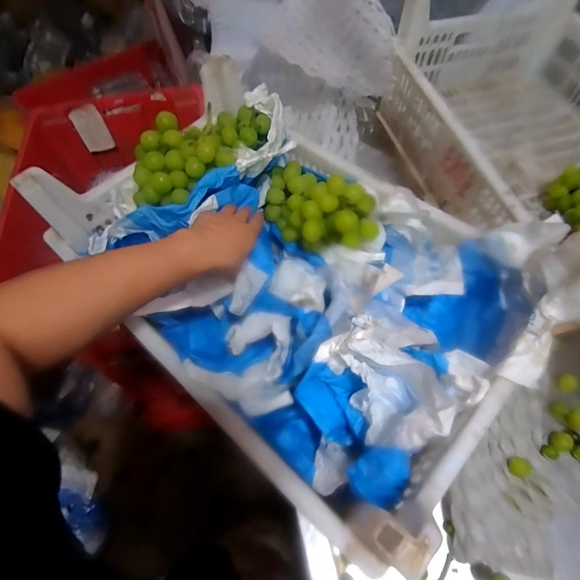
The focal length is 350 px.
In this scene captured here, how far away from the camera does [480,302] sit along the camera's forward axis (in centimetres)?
45.9

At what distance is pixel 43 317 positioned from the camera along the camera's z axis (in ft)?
0.936

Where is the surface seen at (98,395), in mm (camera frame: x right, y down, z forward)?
(-790, 439, 1454)

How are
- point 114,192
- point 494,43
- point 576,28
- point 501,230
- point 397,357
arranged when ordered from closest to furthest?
1. point 397,357
2. point 501,230
3. point 114,192
4. point 576,28
5. point 494,43

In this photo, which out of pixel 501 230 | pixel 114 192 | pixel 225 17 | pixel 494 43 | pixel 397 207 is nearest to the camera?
pixel 501 230

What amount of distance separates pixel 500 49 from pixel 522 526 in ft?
2.895

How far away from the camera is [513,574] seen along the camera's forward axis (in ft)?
1.389

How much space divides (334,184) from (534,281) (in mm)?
273

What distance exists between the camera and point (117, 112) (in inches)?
38.49

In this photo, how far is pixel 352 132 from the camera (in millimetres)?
780

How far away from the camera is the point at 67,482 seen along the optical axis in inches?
43.88

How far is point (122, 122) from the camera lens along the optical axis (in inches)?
38.99

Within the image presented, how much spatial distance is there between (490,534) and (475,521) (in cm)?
3.1

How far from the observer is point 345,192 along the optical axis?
491 mm

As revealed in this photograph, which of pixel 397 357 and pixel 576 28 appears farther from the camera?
pixel 576 28

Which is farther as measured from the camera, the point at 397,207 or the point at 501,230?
the point at 397,207

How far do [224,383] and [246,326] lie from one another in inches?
2.92

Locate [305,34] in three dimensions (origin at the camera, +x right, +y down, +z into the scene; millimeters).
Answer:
(39, -591, 840)

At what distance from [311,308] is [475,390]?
201 mm

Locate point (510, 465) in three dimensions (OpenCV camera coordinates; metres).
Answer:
(0.317, 0.252, 0.473)

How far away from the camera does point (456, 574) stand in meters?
0.433

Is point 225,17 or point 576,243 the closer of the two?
point 576,243
